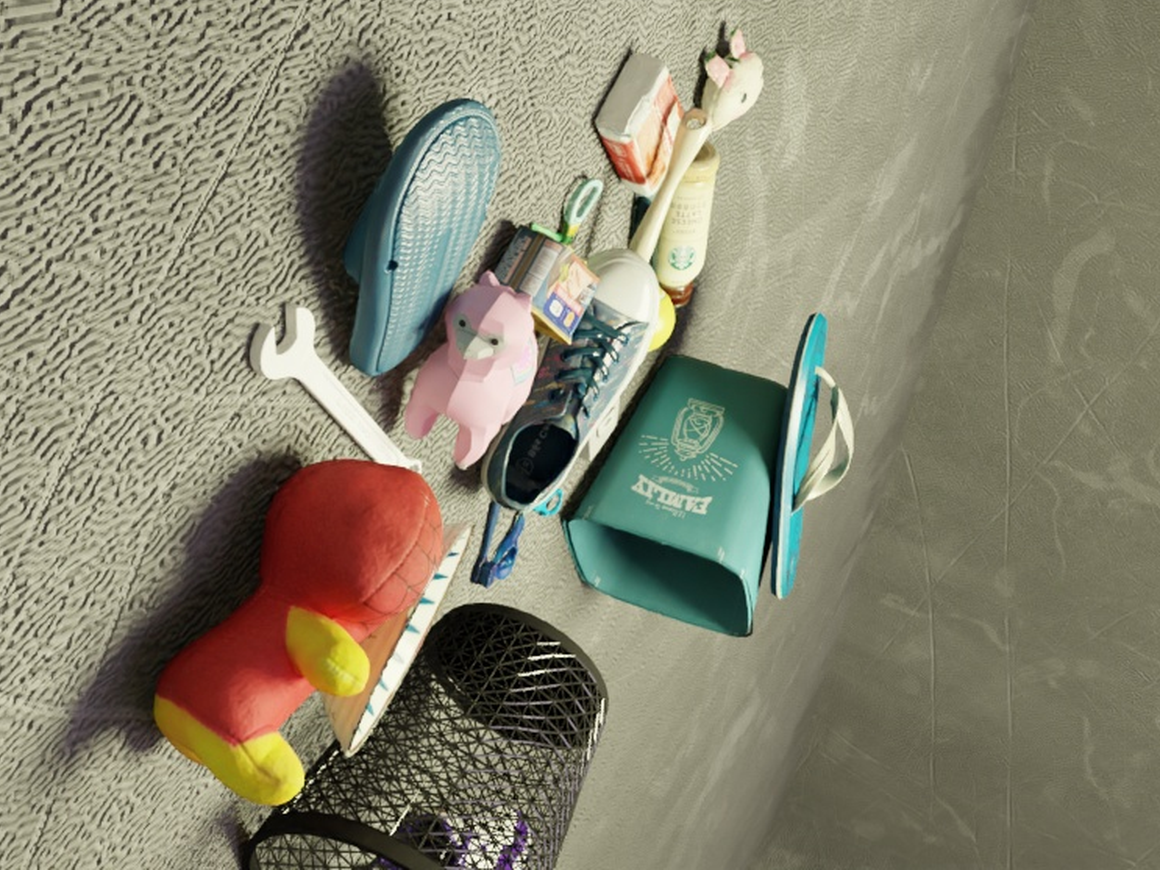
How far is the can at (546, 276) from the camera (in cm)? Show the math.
Edges: (510, 239), (583, 316)
True size across the line of sight ≈ 8.1 cm
Size in pixels = sqrt((583 - 510)^2 + (316 - 239)^2) = 106 px
Focal length ≈ 1430 px
Depth = focal length * true size / size in pixels = 1430 * 8.1 / 106 = 109.3 cm
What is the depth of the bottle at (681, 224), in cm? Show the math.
Edges: (716, 149), (668, 293)
True size across the line of sight ≈ 14.0 cm
Size in pixels = sqrt((716 - 668)^2 + (293 - 149)^2) = 152 px
Depth = focal length * true size / size in pixels = 1430 * 14.0 / 152 = 131.7 cm
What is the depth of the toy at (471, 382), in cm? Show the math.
Edges: (527, 295), (454, 463)
True size across the line of sight ≈ 12.6 cm
Size in pixels = sqrt((527 - 454)^2 + (463 - 295)^2) = 183 px
Depth = focal length * true size / size in pixels = 1430 * 12.6 / 183 = 98.5 cm
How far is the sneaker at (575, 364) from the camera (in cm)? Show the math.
Edges: (641, 256), (510, 510)
True size across the line of sight ≈ 22.9 cm
Size in pixels = sqrt((641 - 510)^2 + (510 - 256)^2) = 286 px
Depth = focal length * true size / size in pixels = 1430 * 22.9 / 286 = 114.5 cm
